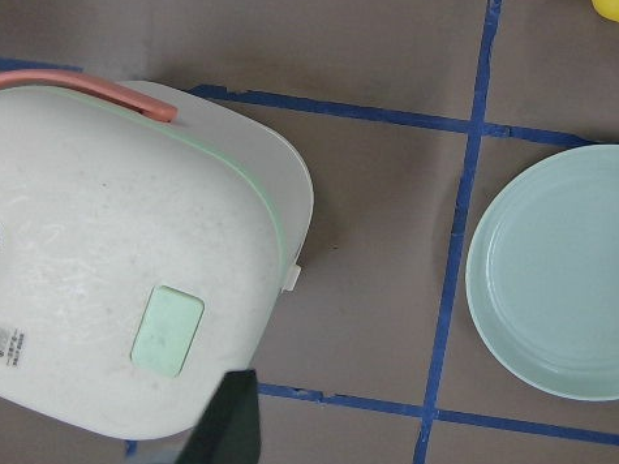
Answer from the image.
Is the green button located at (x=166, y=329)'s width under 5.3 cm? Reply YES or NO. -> YES.
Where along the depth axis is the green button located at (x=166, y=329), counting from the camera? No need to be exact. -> 29 cm.
